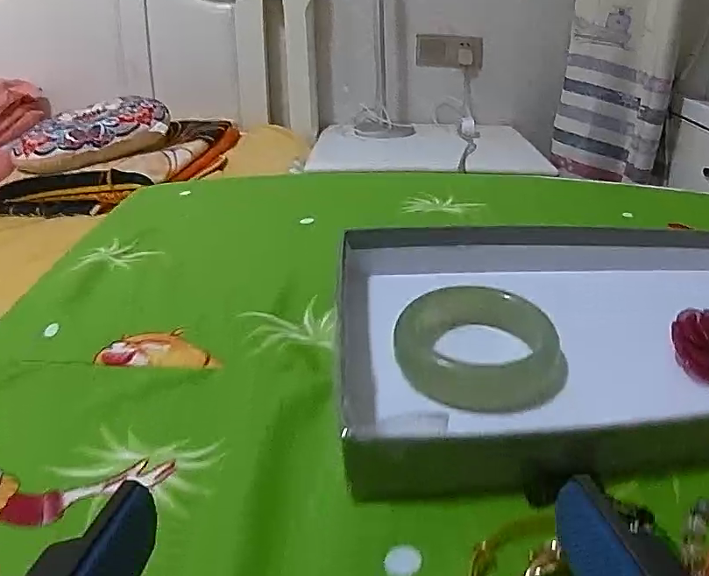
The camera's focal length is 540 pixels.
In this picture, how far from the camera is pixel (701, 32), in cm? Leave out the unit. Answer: 76.2
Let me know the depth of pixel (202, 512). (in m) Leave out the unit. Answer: 0.181
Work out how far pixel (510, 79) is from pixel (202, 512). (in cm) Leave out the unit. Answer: 141.6
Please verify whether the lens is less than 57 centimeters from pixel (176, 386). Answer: Yes.
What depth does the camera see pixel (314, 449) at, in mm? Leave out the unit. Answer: 210
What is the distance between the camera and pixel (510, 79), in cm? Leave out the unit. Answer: 134.7
